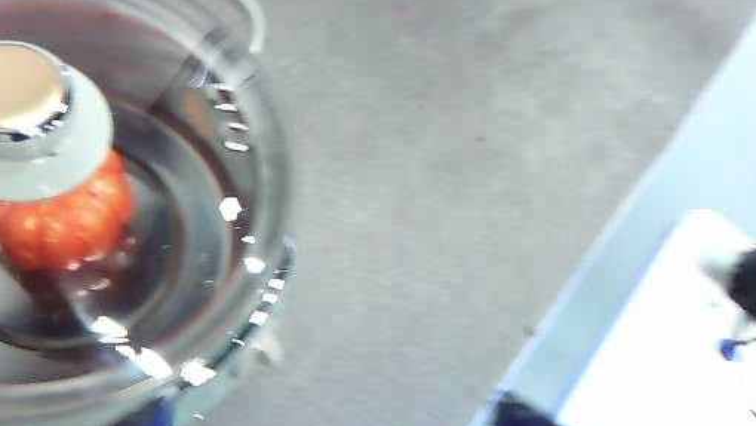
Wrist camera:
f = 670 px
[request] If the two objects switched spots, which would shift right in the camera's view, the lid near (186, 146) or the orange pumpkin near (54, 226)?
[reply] The orange pumpkin
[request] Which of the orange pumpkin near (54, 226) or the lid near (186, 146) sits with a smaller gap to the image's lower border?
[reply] The orange pumpkin
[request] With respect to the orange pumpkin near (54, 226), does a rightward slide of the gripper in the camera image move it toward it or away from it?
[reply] Away from it
